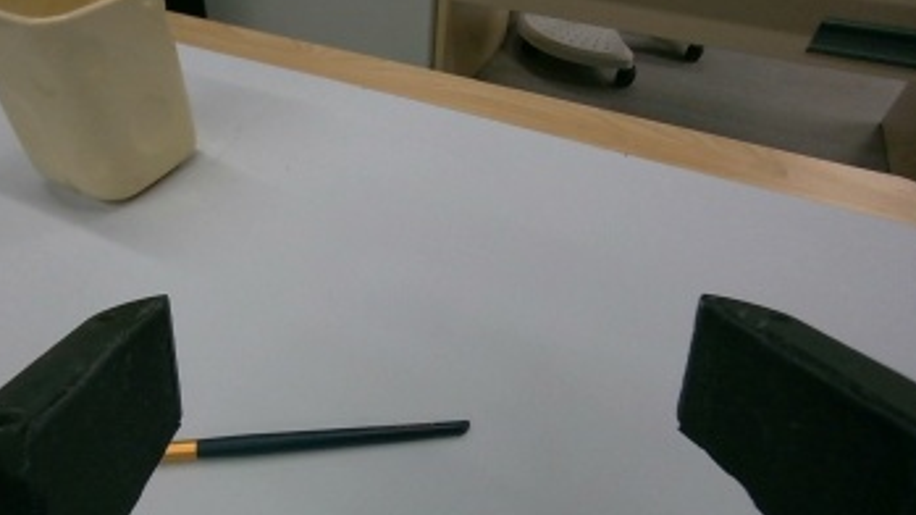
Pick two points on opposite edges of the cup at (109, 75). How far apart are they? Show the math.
True size: about 9.7 cm
Edges: (0, 103), (176, 59)
Apparent size = sqrt((176 - 0)^2 + (103 - 59)^2) = 181 px
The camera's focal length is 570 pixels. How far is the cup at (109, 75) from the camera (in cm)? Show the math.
Depth = focal length * true size / apparent size = 570 * 9.7 / 181 = 30.5 cm
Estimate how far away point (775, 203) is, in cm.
33.7
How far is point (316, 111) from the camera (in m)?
0.417
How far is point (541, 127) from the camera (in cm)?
43.6
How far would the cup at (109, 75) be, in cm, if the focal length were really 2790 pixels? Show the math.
Depth = focal length * true size / apparent size = 2790 * 9.7 / 181 = 149.5 cm
